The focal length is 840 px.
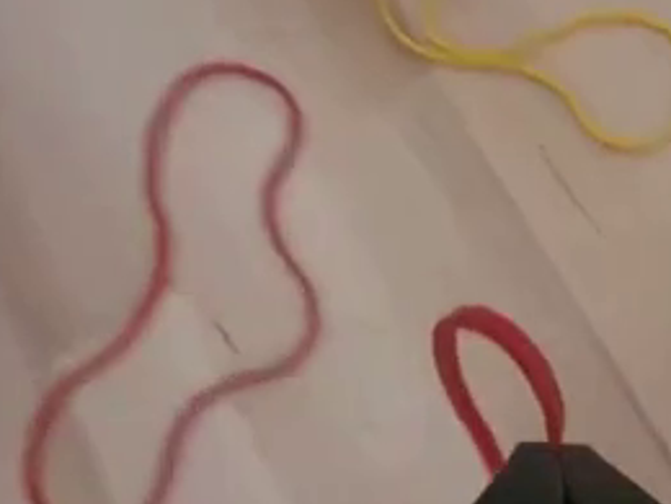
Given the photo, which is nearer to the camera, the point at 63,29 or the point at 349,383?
the point at 349,383

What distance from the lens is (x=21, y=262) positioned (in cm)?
26.1

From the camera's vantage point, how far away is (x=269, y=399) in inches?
9.03

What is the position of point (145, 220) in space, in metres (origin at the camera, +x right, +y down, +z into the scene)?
(-0.053, -0.008, 0.255)

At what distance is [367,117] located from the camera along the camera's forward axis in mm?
246

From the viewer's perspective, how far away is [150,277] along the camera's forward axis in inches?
9.81

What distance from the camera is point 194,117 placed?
26.1 centimetres

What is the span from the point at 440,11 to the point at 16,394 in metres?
0.162

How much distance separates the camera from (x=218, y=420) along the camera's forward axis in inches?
9.11

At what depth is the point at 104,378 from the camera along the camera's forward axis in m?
0.244

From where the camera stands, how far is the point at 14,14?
28.8 cm

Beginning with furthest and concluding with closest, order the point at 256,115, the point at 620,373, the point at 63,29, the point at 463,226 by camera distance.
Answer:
the point at 63,29 > the point at 256,115 > the point at 463,226 > the point at 620,373

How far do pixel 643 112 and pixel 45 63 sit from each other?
18.0cm

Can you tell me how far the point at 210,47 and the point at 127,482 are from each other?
128 millimetres

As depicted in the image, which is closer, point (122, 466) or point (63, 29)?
point (122, 466)

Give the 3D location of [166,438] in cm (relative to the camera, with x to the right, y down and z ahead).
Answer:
(-4.5, 5.1, 23.4)

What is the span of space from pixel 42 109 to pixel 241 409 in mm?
113
